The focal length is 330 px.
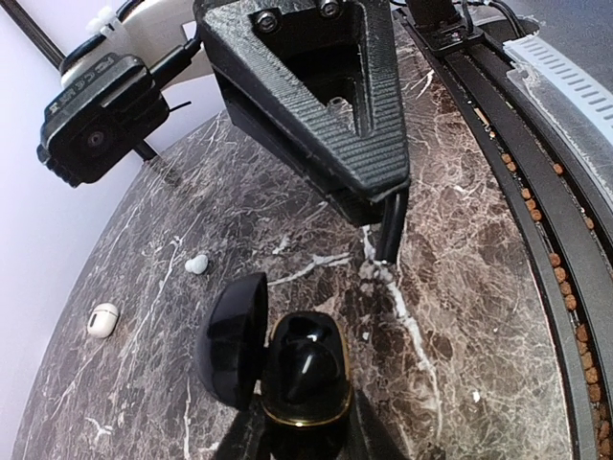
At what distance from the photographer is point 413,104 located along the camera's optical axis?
0.290m

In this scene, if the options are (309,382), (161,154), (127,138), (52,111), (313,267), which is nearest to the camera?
(309,382)

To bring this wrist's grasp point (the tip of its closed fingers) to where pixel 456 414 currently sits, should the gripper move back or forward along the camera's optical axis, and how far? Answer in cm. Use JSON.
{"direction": "forward", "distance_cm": 3.0}

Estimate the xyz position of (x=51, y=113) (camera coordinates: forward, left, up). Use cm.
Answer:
(9.2, 9.1, 4.4)

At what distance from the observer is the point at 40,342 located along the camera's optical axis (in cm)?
47.2

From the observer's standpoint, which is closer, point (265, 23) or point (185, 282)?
point (265, 23)

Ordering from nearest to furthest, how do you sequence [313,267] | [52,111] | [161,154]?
[52,111] < [313,267] < [161,154]

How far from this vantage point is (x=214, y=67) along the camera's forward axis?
0.336 ft

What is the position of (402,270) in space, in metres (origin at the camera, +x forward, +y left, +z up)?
(0.189, -0.062, -0.023)

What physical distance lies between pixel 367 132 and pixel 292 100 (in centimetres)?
2.2

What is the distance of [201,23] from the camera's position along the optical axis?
0.086m

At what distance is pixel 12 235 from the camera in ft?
1.578

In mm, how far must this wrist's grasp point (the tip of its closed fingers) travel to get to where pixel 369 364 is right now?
81

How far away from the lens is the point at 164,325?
0.951 ft

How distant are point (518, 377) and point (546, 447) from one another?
3.6 centimetres

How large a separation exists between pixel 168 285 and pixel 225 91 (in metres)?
0.268

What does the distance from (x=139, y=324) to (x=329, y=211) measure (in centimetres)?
23.6

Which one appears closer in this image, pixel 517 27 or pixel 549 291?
pixel 549 291

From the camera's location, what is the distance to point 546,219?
15.3 centimetres

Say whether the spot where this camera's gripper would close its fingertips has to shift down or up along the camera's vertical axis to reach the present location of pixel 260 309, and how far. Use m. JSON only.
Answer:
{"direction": "up", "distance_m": 0.032}

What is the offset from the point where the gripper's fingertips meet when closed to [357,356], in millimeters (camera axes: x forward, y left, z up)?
(78, -30, -15)

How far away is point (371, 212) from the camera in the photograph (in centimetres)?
9.5

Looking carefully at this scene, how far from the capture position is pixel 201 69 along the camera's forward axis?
12.8cm

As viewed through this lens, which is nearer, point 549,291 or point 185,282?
point 549,291

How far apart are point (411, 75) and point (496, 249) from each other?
9.92 inches

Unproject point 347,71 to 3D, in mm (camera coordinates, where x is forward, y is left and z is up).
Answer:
(113, -18, 60)

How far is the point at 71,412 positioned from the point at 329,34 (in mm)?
450
